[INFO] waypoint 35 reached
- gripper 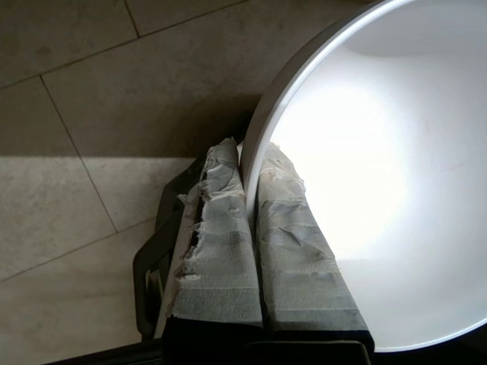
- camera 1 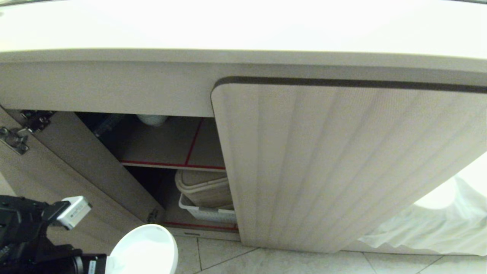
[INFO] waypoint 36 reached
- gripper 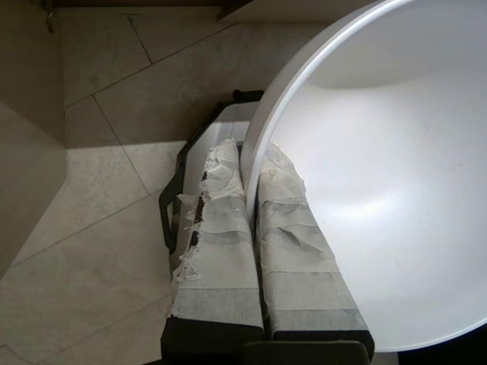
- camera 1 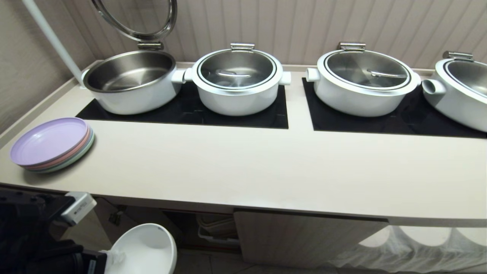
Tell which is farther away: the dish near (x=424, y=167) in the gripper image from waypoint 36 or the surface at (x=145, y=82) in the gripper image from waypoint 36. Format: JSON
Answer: {"estimate": "surface at (x=145, y=82) in the gripper image from waypoint 36"}
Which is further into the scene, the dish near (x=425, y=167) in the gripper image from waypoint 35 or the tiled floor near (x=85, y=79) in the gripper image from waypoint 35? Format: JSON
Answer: {"estimate": "tiled floor"}
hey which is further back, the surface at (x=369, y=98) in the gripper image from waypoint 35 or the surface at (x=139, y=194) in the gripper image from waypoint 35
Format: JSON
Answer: {"estimate": "surface at (x=139, y=194) in the gripper image from waypoint 35"}
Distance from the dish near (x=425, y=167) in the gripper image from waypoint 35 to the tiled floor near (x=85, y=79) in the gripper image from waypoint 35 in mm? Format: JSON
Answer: {"estimate_mm": 640}
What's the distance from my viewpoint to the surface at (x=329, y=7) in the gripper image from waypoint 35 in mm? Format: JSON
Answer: {"estimate_mm": 749}
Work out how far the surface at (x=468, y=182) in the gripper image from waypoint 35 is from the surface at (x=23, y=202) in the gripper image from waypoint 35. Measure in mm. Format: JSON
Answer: {"estimate_mm": 729}
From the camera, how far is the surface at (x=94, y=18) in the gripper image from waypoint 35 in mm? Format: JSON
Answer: {"estimate_mm": 624}
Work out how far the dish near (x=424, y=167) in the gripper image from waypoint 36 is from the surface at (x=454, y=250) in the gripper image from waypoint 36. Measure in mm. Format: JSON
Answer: {"estimate_mm": 32}
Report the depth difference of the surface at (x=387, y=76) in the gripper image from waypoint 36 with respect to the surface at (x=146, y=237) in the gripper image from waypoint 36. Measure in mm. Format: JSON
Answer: {"estimate_mm": -1014}
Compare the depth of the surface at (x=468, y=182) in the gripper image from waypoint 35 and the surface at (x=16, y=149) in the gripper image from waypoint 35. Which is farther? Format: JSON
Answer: {"estimate": "surface at (x=16, y=149) in the gripper image from waypoint 35"}
